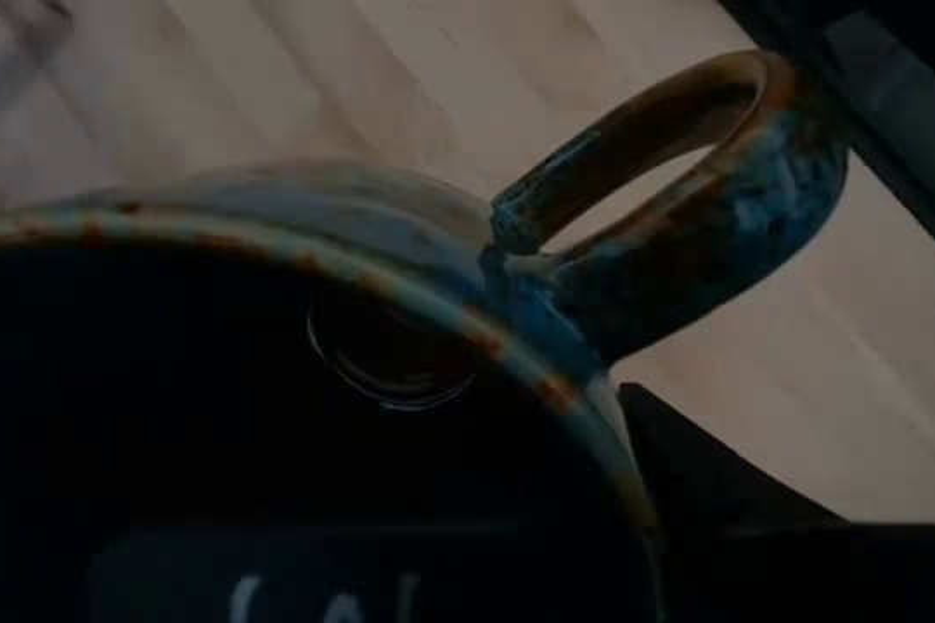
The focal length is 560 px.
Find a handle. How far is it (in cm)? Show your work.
Location: (639, 279)
Opposite edges: (545, 288), (821, 105)
Span in the image = √((821 − 545)² + (288 − 105)²) = 331 px
Actual span ≈ 4.3 cm
Distance = focal length × actual span / span in the image = 560 × 4.3 / 331 = 7.3 cm
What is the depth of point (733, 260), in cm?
7.4
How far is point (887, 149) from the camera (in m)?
0.29
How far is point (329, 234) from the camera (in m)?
0.06
